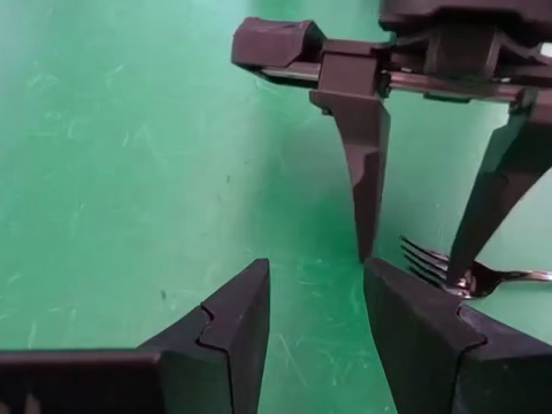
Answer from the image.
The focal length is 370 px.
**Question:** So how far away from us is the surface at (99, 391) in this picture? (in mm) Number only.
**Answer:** 36

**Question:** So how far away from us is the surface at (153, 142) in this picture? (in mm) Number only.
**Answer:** 220

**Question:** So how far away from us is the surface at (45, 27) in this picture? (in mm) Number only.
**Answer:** 297

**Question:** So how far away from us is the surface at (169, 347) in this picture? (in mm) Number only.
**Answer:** 58

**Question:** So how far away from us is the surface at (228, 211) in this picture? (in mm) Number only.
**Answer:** 190

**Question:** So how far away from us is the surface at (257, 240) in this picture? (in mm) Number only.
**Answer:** 180

